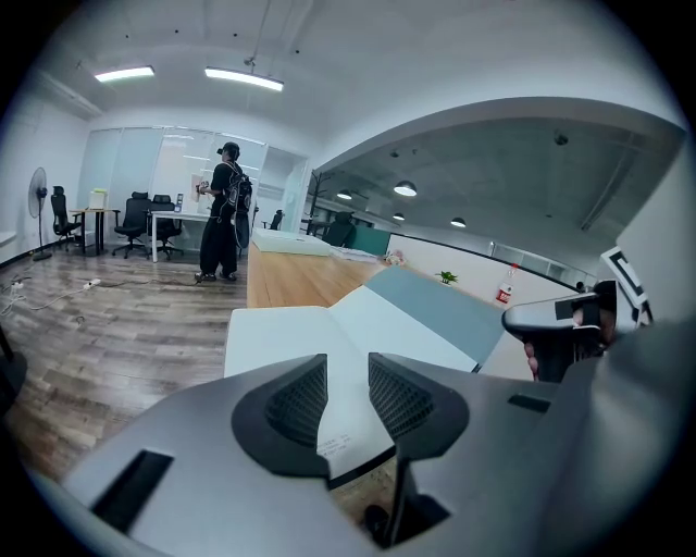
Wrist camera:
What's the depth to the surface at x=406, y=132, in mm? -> 1408mm.
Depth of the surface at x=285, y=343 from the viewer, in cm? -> 16.1cm.
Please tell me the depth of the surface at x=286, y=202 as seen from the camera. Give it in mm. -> 3849mm.
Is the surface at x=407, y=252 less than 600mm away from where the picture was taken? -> No.
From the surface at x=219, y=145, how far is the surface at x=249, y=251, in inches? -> 138.3in.
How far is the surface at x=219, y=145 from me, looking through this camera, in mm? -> 2128mm.
